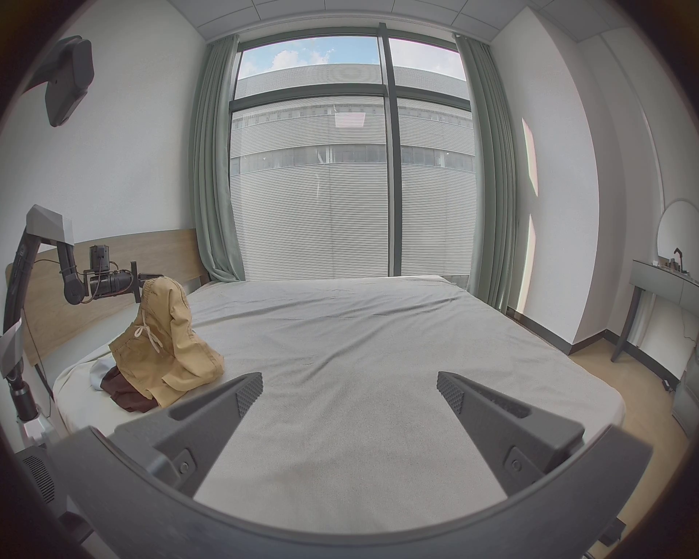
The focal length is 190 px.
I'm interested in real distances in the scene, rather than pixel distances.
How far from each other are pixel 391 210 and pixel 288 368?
1.347 metres

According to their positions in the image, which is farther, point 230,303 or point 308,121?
point 308,121

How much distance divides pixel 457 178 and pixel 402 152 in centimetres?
51.0

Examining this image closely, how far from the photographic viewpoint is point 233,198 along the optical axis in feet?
4.652

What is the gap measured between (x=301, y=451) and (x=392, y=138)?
1777 millimetres

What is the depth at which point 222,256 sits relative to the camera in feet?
4.474

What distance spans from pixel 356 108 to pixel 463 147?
991 millimetres

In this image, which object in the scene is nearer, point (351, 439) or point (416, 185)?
point (351, 439)

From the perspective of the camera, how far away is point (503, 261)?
136.8 cm

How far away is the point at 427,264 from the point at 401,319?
89.3 centimetres

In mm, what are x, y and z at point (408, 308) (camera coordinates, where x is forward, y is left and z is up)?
(899, -291, -139)

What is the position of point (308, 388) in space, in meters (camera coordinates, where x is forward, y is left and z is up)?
(0.440, 0.106, -0.280)

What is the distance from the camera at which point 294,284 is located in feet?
4.431

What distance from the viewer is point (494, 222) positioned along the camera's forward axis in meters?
1.297

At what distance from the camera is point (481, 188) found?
1257 mm

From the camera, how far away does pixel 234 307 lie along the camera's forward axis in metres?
0.935

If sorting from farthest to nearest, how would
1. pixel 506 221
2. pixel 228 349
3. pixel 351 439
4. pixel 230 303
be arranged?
1. pixel 506 221
2. pixel 230 303
3. pixel 228 349
4. pixel 351 439

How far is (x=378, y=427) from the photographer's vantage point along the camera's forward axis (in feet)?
1.065

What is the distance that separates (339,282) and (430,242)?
817mm

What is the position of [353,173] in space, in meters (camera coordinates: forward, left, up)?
(1.428, -0.031, 0.871)

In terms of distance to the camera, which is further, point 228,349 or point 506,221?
point 506,221

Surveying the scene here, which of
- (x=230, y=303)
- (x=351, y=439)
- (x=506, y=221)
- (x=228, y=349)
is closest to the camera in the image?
(x=351, y=439)

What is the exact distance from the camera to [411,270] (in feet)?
4.993
